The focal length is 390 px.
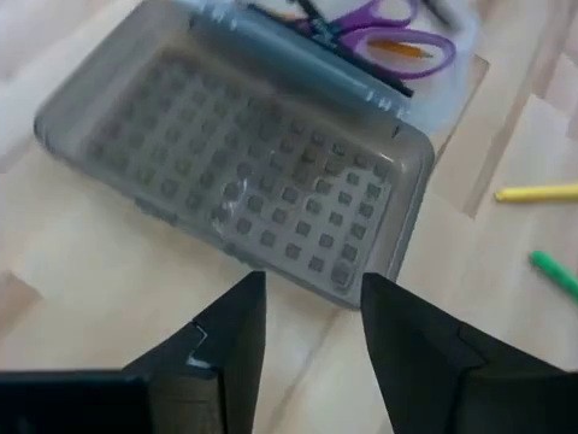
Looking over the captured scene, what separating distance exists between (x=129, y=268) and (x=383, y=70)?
0.705 ft

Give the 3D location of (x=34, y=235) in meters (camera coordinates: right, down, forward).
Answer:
(-0.142, 0.010, 0.212)

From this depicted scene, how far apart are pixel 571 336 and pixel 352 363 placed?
16.5 cm

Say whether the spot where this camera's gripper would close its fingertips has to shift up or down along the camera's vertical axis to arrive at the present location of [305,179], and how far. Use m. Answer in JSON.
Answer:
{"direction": "up", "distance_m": 0.046}

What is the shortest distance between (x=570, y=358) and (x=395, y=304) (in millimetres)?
260

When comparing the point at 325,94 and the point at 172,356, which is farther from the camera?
the point at 325,94

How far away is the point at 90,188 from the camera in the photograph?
0.749ft

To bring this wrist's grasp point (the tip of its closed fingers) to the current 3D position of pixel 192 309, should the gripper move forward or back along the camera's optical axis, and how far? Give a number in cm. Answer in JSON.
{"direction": "forward", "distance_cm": 10.9}

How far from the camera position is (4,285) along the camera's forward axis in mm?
200

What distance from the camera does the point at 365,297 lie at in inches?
3.98

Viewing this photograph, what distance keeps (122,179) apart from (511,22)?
1.267 ft

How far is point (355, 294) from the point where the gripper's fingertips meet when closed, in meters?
0.141

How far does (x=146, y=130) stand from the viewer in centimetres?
24.9

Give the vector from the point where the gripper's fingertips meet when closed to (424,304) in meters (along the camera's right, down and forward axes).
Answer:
(0.022, -0.001, -0.025)

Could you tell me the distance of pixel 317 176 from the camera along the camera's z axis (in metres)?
0.267

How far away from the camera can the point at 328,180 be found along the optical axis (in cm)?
26.8

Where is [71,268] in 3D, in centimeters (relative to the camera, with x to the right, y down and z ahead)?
(-12.0, 2.8, 21.1)

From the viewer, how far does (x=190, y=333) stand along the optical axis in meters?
0.069

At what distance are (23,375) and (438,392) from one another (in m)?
0.060

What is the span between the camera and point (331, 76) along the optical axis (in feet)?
0.860

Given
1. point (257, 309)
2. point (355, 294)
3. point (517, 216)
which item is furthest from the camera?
point (517, 216)

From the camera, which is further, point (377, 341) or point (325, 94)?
point (325, 94)

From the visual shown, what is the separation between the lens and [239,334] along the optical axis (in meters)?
0.070

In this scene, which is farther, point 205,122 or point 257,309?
point 205,122

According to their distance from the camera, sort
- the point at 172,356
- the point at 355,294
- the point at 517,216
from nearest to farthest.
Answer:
1. the point at 172,356
2. the point at 355,294
3. the point at 517,216

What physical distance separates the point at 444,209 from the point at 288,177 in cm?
11.7

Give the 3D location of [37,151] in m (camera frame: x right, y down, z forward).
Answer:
(-0.151, -0.039, 0.229)
